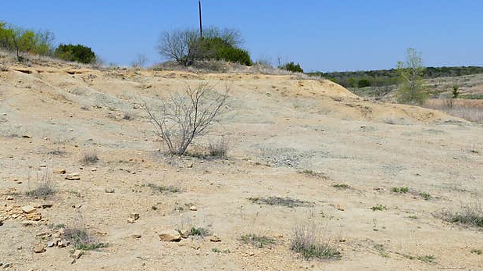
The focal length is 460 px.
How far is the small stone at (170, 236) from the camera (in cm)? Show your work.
Endpoints: (158, 235), (182, 235)
Physical size: about 28.7 cm
Size in the image = 182 - 158 = 24 px
Depth = focal length * physical size / size in the image = 460 * 28.7 / 24 = 550.1 cm
